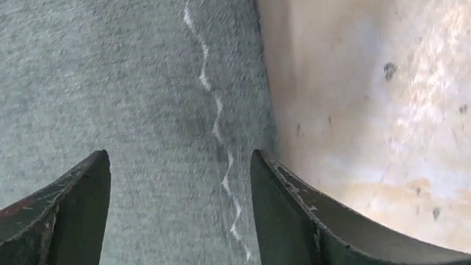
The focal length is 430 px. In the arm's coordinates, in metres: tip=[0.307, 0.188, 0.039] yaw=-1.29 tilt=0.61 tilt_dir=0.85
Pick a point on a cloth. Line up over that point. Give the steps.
Cloth: at (22, 18)
Where the gripper would land: (201, 132)
Offset right in the image ≈ -0.081 m
Offset up in the image ≈ 0.041 m
Image right, in the arm's axes = (cos(yaw), sin(yaw)) = (cos(-1.29), sin(-1.29)) = (0.277, -0.961)
Image up, in the arm's axes = (-sin(yaw), cos(yaw)) = (0.961, 0.277)
Move = offset right × image right + offset up × image up = -0.081 × (0.277, -0.961) + 0.041 × (0.961, 0.277) = (0.017, 0.089) m
New position = tip + move = (0.307, 0.188) + (0.017, 0.089) = (0.324, 0.277) m
Length of the move = √(0.017² + 0.089²) = 0.091 m
Lined up before the move (within 0.02 m)? 0.091 ≥ 0.02, so no
